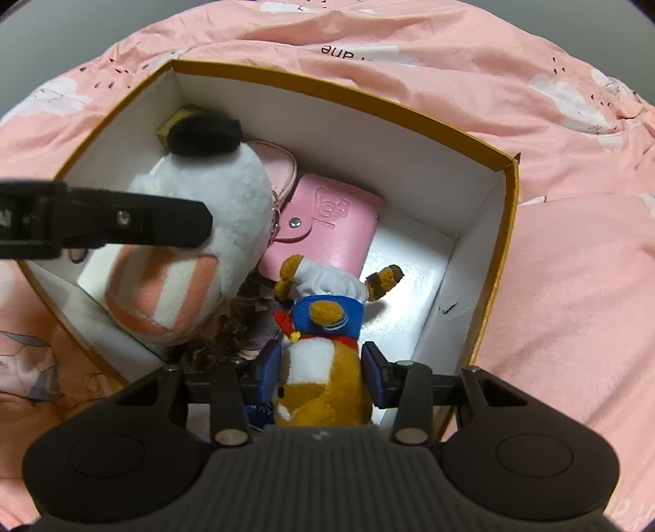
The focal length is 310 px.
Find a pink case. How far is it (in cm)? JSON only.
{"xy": [328, 220], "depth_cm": 24.8}
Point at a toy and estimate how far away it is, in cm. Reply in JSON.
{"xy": [333, 364], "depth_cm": 11.8}
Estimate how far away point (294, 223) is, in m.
0.244
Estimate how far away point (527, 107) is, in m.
0.310
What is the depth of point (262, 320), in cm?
21.8
